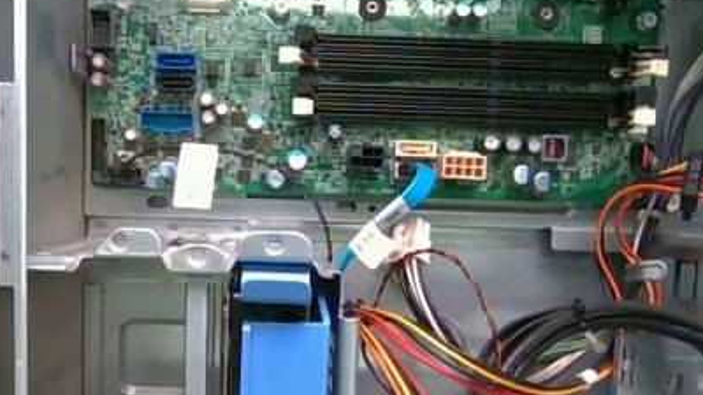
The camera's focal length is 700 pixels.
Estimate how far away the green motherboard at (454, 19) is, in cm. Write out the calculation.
Physical size ≈ 24.0 cm
Endpoints: (92, 19), (658, 19)
Size in the image = 658 − 92 = 566 px
Depth = focal length × physical size ÷ size in the image = 700 × 24.0 ÷ 566 = 29.7 cm
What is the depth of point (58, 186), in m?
0.26
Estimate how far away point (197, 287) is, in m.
0.17
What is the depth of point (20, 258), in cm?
15.4
